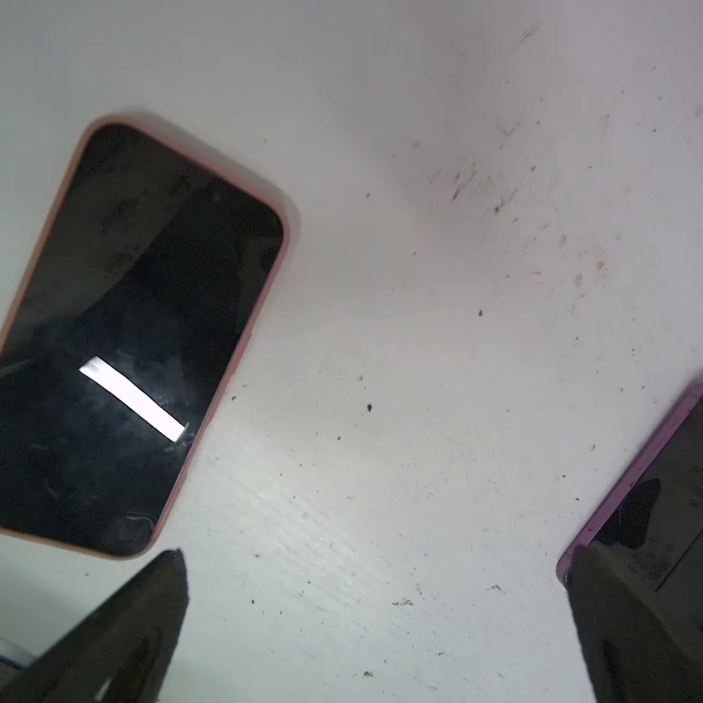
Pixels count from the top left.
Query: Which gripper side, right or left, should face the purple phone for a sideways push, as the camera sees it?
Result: right
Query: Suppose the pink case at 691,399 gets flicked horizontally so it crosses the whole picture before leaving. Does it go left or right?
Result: left
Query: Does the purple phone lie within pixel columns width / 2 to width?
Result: yes
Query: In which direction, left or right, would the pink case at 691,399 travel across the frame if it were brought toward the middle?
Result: left
